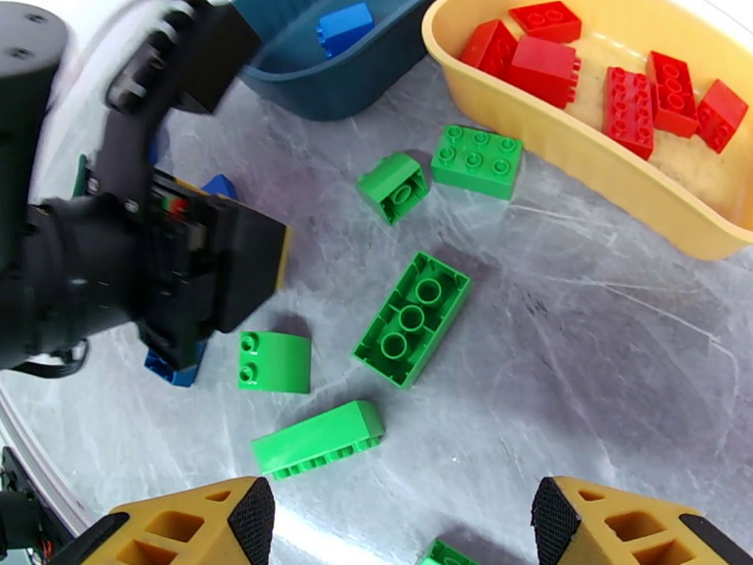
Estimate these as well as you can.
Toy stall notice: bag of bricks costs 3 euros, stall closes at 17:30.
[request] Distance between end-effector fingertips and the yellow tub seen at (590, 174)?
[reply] 0.192 meters from the fingertips.
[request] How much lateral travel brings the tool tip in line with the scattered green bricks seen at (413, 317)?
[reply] Maybe 0.005 meters right.
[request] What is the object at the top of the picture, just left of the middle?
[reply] It is a dark blue tub with a blue toy brick inside.
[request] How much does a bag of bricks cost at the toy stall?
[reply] A bag of bricks costs 3 euros.
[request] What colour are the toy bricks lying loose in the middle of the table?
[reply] The loose bricks in the middle of the table are green.
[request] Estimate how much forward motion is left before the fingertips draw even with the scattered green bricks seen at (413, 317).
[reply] Approx. 0.129 meters.
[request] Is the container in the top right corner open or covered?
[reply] Open, with no lid.
